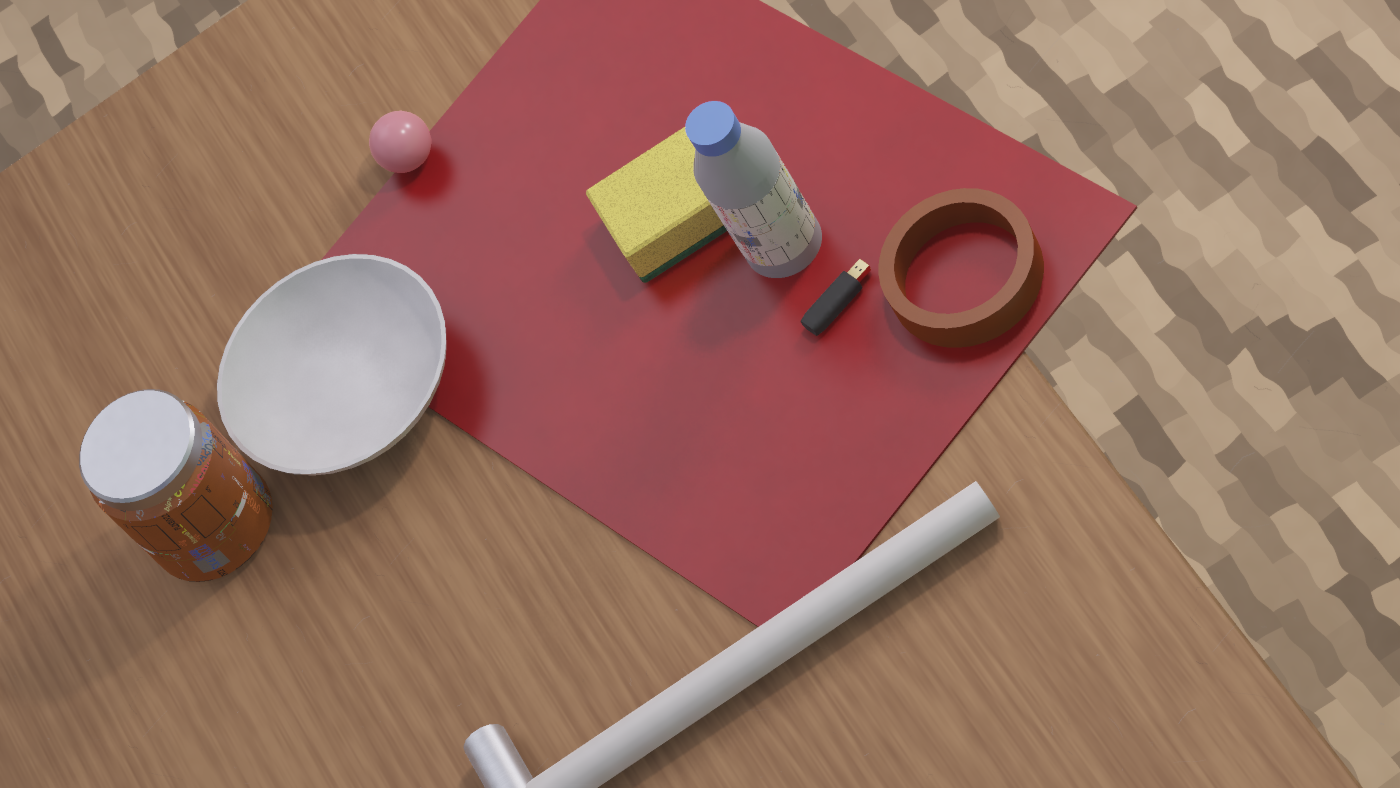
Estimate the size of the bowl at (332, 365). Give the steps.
True span: about 15.4 cm
Opposite edges: (237, 445), (428, 286)
Span in pixels = sqrt((428 - 237)^2 + (445 - 286)^2) = 249 px
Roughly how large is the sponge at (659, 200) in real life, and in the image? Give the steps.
True span: about 6.8 cm
Opposite edges: (634, 160), (693, 252)
Span in pixels = sqrt((693 - 634)^2 + (252 - 160)^2) = 109 px
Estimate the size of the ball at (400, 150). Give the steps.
True span: about 3.9 cm
Opposite edges: (400, 111), (400, 172)
Span in pixels = 172 - 111 = 61 px
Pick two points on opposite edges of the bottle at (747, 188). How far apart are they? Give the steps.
True span: about 4.8 cm
Opposite edges: (715, 209), (784, 166)
Span in pixels = sqrt((784 - 715)^2 + (209 - 166)^2) = 81 px
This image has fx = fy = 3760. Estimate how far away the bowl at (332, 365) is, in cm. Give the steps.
Depth = focal length * true span / span in pixels = 3760 * 15.4 / 249 = 232.5 cm
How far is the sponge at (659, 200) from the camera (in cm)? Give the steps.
Depth = focal length * true span / span in pixels = 3760 * 6.8 / 109 = 234.6 cm
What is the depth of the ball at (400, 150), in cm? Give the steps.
Depth = focal length * true span / span in pixels = 3760 * 3.9 / 61 = 240.4 cm
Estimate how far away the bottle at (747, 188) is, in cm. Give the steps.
Depth = focal length * true span / span in pixels = 3760 * 4.8 / 81 = 222.8 cm
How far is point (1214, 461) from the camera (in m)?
2.954
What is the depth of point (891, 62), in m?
3.238
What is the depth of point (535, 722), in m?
2.204
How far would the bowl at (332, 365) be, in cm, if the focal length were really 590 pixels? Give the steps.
Depth = focal length * true span / span in pixels = 590 * 15.4 / 249 = 36.5 cm
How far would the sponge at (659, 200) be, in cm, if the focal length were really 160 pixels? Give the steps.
Depth = focal length * true span / span in pixels = 160 * 6.8 / 109 = 10.0 cm
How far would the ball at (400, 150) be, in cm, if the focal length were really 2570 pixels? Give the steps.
Depth = focal length * true span / span in pixels = 2570 * 3.9 / 61 = 164.3 cm
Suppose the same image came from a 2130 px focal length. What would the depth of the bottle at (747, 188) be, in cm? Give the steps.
Depth = focal length * true span / span in pixels = 2130 * 4.8 / 81 = 126.2 cm
